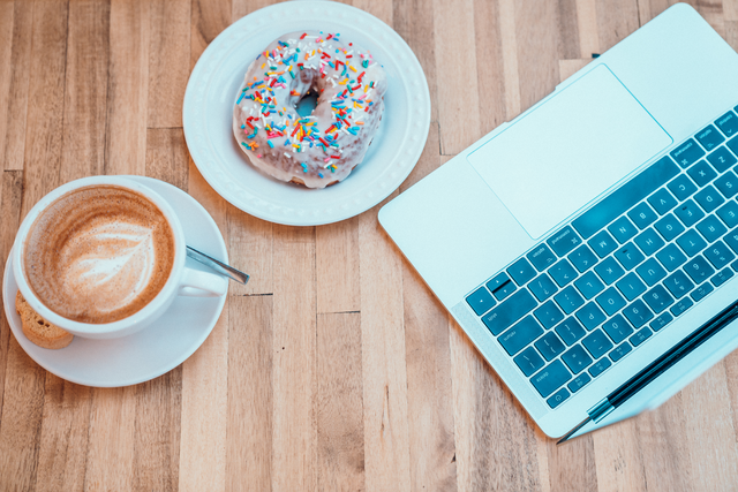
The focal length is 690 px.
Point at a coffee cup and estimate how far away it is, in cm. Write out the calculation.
Pixel: (106, 257)
Opposite edges: (14, 243), (226, 280)
Apparent size = √((226 - 14)² + (280 - 243)²) = 215 px
Real size ≈ 14.1 cm
Distance = focal length · real size / apparent size = 690 · 14.1 / 215 = 45.3 cm
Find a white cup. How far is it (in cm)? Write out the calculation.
Pixel: (157, 303)
Opposite edges: (14, 246), (226, 289)
Apparent size = √((226 - 14)² + (289 - 246)²) = 216 px
Real size ≈ 14.0 cm
Distance = focal length · real size / apparent size = 690 · 14.0 / 216 = 44.7 cm
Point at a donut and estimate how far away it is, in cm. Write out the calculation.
Pixel: (329, 120)
Opposite edges: (266, 173), (353, 44)
Apparent size = √((353 - 266)² + (173 - 44)²) = 156 px
Real size ≈ 11.7 cm
Distance = focal length · real size / apparent size = 690 · 11.7 / 156 = 51.7 cm
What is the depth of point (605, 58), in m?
0.561
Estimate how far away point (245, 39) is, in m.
0.542
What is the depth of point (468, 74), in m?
0.576
